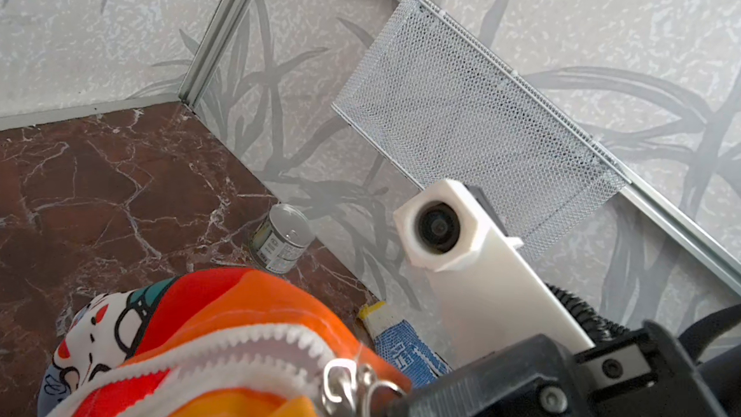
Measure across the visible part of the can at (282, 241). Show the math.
Real size ≈ 6.7 cm
Endpoints: (261, 225), (301, 255)
Apparent size = √((301 − 261)² + (255 − 225)²) = 50 px
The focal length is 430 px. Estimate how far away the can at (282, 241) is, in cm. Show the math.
Depth = focal length × real size ÷ apparent size = 430 × 6.7 ÷ 50 = 57.6 cm
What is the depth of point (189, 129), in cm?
73.0
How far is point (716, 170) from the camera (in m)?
0.56
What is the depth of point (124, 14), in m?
0.60
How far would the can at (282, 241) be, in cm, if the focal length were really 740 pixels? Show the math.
Depth = focal length × real size ÷ apparent size = 740 × 6.7 ÷ 50 = 99.2 cm
